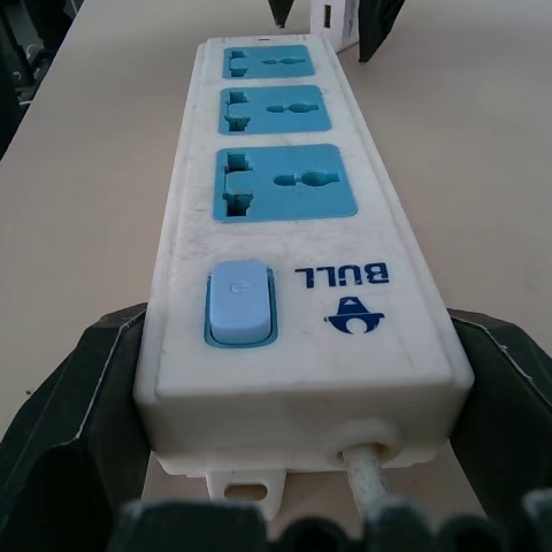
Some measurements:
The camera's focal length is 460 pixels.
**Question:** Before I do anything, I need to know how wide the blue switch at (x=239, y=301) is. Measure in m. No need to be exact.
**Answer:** Best guess: 0.01 m.

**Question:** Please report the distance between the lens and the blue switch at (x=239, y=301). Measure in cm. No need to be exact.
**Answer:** About 8 cm from the camera.

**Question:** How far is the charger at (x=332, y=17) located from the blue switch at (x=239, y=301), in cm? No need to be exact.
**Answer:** 24 cm

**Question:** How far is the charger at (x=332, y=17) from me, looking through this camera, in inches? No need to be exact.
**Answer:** The charger at (x=332, y=17) sits about 10 in away.

